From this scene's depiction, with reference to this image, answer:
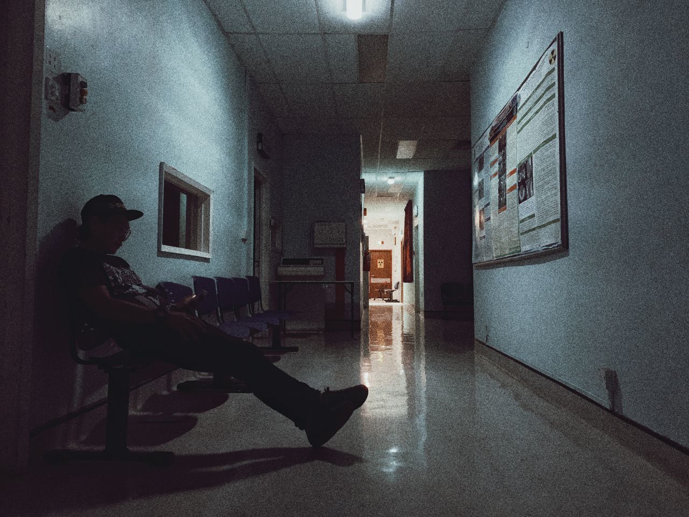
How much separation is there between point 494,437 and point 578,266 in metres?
1.03

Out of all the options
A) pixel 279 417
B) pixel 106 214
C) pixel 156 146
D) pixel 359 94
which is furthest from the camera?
pixel 359 94

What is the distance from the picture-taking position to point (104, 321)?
5.64ft

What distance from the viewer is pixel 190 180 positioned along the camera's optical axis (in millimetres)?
3412

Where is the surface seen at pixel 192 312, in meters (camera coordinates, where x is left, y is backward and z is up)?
(0.73, -2.09, -0.26)

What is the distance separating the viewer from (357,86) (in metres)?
5.55

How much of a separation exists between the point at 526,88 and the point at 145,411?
3288mm

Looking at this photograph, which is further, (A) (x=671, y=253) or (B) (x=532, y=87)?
(B) (x=532, y=87)

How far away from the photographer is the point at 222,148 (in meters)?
4.27

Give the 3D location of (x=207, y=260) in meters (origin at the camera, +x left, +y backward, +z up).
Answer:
(1.20, -3.84, -0.02)

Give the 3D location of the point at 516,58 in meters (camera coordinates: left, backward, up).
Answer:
(-1.36, -3.46, 1.59)

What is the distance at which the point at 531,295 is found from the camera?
309 centimetres

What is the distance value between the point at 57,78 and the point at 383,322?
269 inches

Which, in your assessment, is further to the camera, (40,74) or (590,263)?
(590,263)

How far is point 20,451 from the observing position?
1.61m

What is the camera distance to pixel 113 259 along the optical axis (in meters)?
2.11

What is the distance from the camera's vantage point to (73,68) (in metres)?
2.00

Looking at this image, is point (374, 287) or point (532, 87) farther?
point (374, 287)

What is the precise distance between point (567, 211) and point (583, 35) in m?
0.93

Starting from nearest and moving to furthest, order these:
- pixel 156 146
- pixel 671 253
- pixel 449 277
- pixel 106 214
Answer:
pixel 671 253 → pixel 106 214 → pixel 156 146 → pixel 449 277

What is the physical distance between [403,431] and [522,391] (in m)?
1.22

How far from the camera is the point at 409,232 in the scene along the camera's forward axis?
40.7 feet

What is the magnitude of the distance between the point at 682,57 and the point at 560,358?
5.49ft
